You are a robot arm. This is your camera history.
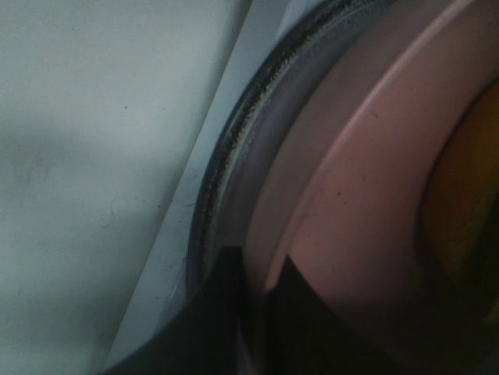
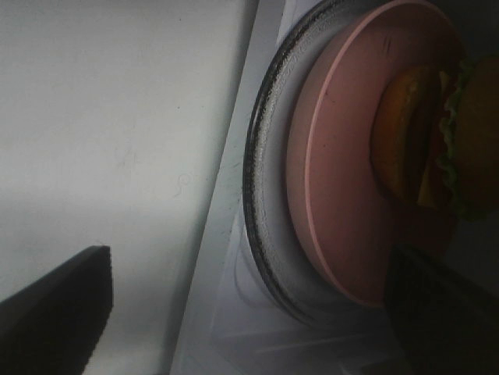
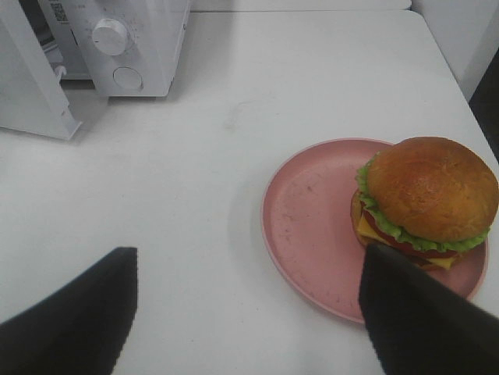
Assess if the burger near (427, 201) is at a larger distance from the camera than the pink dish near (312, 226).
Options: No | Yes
No
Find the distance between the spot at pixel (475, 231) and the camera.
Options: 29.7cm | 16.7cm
29.7cm
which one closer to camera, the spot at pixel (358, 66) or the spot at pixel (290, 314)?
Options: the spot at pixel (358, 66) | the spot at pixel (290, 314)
the spot at pixel (290, 314)
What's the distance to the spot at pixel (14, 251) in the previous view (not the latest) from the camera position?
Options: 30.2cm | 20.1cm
20.1cm
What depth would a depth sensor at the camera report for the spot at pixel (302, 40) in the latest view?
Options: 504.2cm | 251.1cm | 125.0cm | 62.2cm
62.2cm
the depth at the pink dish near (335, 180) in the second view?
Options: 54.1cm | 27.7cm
27.7cm
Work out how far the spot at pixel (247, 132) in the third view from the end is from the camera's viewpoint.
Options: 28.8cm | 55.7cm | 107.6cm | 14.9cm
14.9cm
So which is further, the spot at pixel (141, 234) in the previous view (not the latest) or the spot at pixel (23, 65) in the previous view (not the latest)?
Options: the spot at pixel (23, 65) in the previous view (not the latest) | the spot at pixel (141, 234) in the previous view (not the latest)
the spot at pixel (141, 234) in the previous view (not the latest)
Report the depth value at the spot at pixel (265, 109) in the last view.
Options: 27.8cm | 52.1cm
52.1cm
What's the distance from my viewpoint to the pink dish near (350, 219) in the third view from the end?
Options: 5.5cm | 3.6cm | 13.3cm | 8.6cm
13.3cm
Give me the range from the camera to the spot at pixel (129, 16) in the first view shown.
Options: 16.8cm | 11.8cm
16.8cm
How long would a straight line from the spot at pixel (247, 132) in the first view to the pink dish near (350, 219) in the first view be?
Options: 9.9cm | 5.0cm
5.0cm
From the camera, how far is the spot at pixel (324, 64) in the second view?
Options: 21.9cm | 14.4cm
21.9cm
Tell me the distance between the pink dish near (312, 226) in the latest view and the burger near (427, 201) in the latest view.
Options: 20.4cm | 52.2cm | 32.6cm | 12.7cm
12.7cm
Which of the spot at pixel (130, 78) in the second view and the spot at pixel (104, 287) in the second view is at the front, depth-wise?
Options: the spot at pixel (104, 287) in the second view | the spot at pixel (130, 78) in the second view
the spot at pixel (104, 287) in the second view
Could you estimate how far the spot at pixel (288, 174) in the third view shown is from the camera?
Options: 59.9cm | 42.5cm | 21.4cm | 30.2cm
42.5cm
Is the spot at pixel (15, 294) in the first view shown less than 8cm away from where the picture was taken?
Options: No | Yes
No
